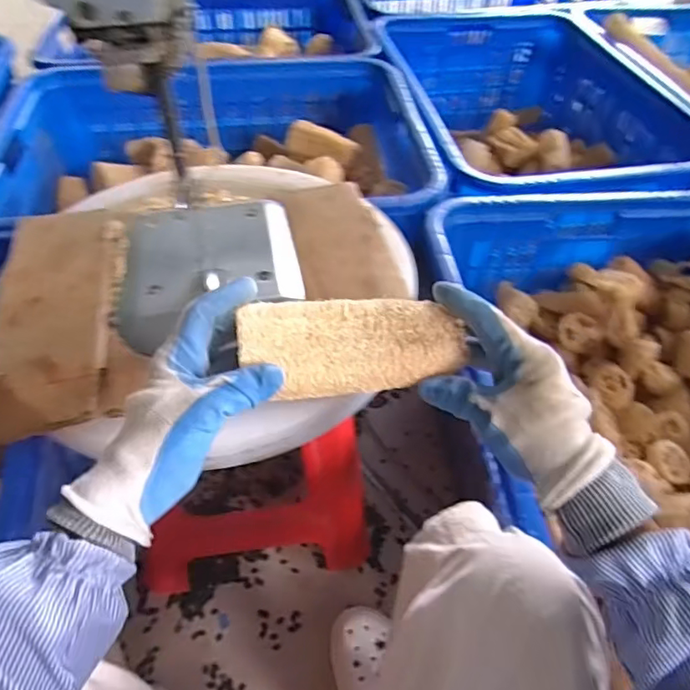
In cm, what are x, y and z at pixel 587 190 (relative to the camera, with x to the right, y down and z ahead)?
(44.7, -28.5, 102.3)

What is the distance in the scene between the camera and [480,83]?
171.5cm

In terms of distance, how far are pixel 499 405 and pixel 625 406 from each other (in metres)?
0.618

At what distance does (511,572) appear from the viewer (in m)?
0.400

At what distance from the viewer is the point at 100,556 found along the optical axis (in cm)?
31.5

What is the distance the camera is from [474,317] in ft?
1.275

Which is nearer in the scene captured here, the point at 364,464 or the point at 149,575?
the point at 149,575

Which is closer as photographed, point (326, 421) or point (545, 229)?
point (326, 421)

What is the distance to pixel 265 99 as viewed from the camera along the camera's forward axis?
1.383m

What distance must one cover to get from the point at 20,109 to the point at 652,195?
126.6cm

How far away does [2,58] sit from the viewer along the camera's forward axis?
129.7 cm

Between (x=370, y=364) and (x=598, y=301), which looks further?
(x=598, y=301)

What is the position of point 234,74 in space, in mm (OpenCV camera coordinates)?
(-266, -649, 1335)

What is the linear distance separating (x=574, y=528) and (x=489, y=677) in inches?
4.95

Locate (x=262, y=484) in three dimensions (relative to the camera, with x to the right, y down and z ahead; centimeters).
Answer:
(-15.0, 25.4, 101.1)

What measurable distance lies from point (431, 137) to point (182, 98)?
0.632 metres

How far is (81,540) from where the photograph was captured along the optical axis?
31.3 cm

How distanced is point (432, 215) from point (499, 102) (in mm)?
1031

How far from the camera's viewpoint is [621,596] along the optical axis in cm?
33.4

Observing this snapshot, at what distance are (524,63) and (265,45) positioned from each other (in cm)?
77.3

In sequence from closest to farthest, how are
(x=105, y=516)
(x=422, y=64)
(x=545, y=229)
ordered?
(x=105, y=516) < (x=545, y=229) < (x=422, y=64)

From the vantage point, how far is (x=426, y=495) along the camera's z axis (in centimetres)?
100.6

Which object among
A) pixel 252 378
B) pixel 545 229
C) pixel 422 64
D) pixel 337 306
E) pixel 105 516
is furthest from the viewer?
pixel 422 64
